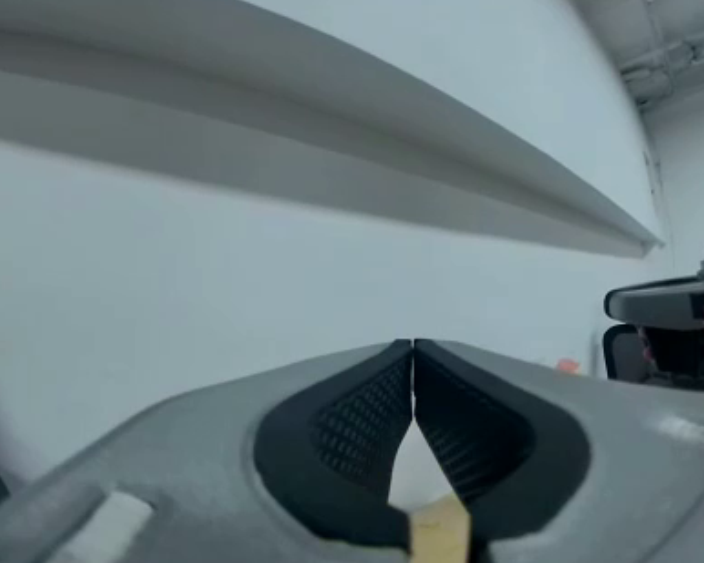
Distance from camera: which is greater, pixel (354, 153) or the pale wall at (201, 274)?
pixel (354, 153)
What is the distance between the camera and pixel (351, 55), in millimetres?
255 millimetres
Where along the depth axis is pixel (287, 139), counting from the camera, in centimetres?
38.7 centimetres
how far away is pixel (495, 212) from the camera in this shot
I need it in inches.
23.1 inches
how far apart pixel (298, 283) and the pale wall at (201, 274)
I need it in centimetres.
12.9 centimetres
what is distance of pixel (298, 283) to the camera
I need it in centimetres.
41.0 centimetres
